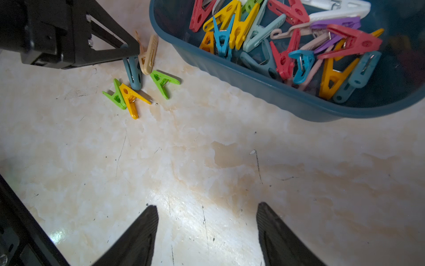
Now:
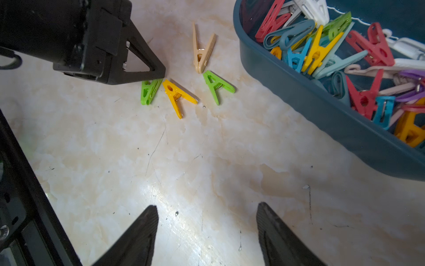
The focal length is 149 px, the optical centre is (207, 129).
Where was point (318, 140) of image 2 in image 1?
[258, 107]
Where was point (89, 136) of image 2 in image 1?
[63, 157]
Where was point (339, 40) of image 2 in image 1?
[260, 11]
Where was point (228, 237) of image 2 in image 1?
[193, 214]
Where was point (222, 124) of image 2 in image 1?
[174, 116]
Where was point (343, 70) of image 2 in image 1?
[269, 36]
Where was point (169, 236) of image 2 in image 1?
hidden
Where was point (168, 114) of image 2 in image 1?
[126, 119]
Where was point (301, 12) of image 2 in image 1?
out of view
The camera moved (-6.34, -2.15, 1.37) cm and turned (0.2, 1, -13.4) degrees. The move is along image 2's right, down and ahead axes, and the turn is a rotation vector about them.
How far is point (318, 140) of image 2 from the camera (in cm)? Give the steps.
Match in image 1: (258, 107)
Lens distortion: small
Corrected for the turn = (258, 107) rotated by (-0.2, -1, 13.4) degrees = (259, 120)
Parallax in x = 259 - 318 = -59 px
Pixels from centre = 259 - 207 = 52 px
Depth = (focal length × move right - pixels from centre × move ahead) / parallax = (149 × (-6.34) - 52 × 1.37) / (-59) = (-944.66 - 71.24) / (-59) = -1015.9 / (-59) = 17.2 cm
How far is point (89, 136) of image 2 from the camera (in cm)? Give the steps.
Match in image 1: (63, 157)
Lens distortion: small
Corrected for the turn = (63, 157) rotated by (-0.2, -1, 13.4) degrees = (55, 123)
Parallax in x = 55 - 89 = -34 px
Pixels from centre = 55 - 207 = -152 px
Depth = (focal length × move right - pixels from centre × move ahead) / parallax = (149 × (-6.34) - (-152) × 1.37) / (-34) = (-944.66 - (-208.24)) / (-34) = -736.42 / (-34) = 21.7 cm
